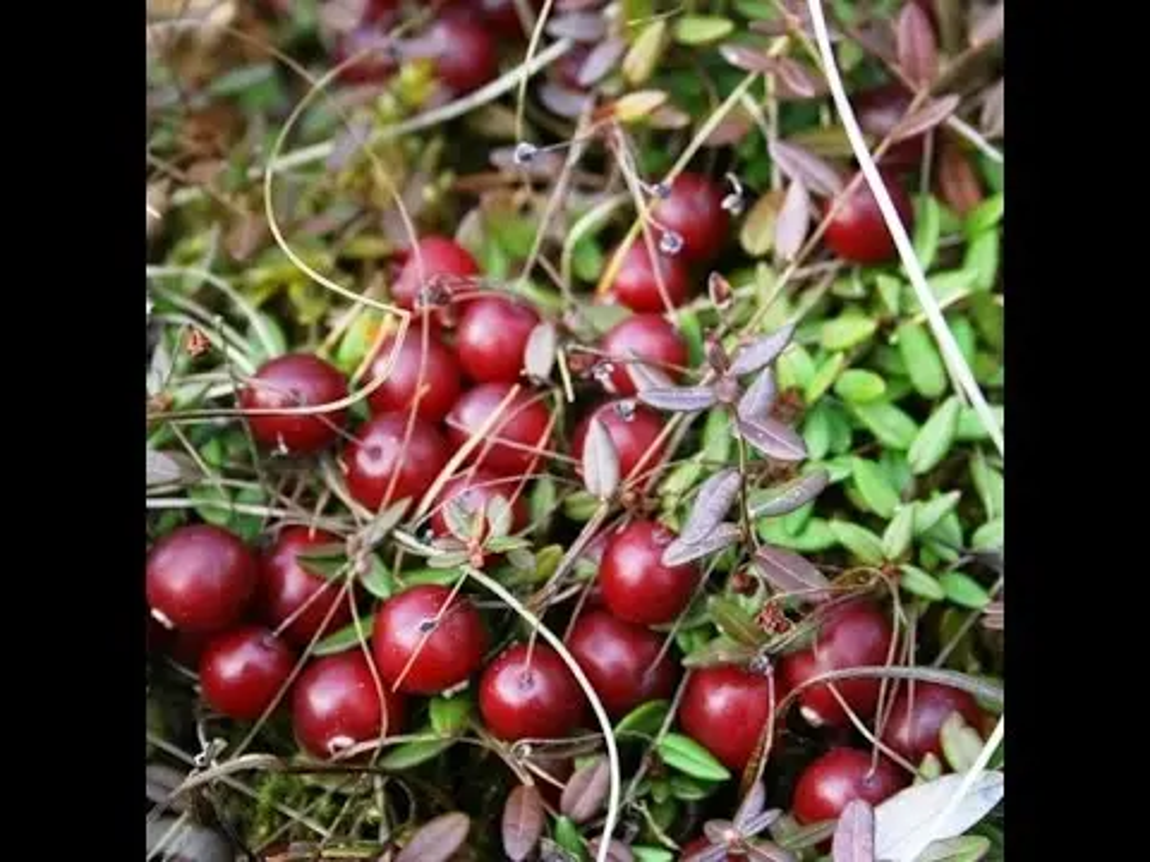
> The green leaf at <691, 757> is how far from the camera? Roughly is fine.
Maybe 24 centimetres.
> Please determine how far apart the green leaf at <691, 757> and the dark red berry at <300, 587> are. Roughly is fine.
About 5 centimetres, straight-line.
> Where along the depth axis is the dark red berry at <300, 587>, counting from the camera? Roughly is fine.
I'd say 26 centimetres.
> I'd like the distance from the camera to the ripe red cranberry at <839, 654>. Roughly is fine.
24 centimetres from the camera.
